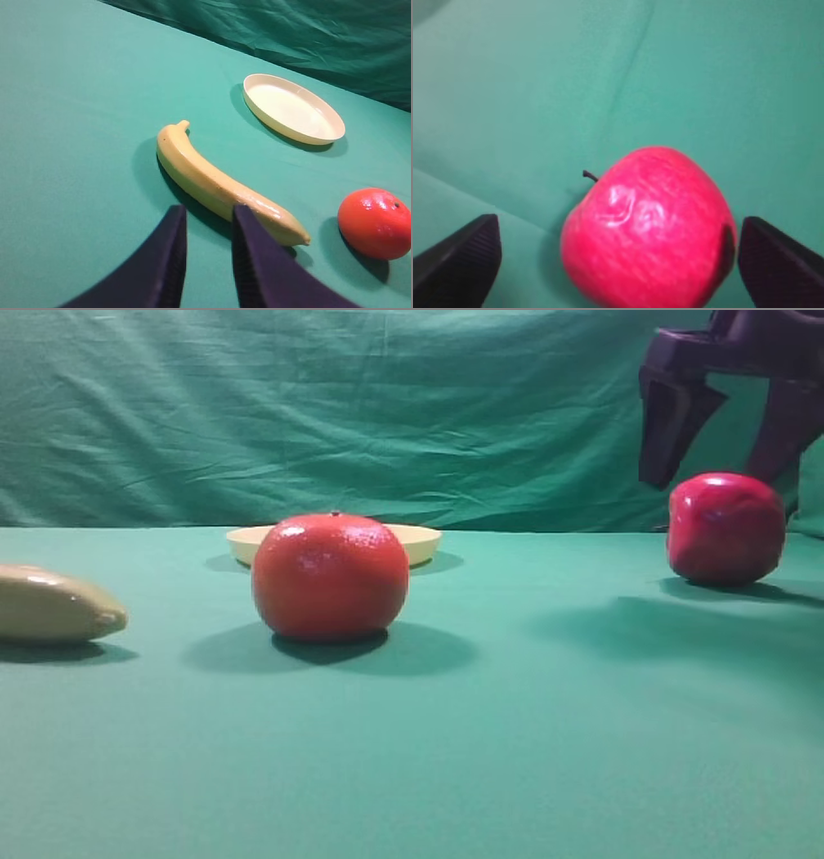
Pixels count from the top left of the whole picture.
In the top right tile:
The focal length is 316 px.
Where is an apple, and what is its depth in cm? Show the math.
Position in the image: (647, 224)
Endpoints: (592, 188), (714, 292)
Size in the image = sqrt((714 - 592)^2 + (292 - 188)^2) = 160 px
Real size: about 6.3 cm
Distance from the camera = focal length * real size / size in the image = 316 * 6.3 / 160 = 12.4 cm
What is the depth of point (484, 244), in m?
0.11
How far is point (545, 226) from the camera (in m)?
0.19
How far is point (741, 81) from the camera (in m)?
0.20
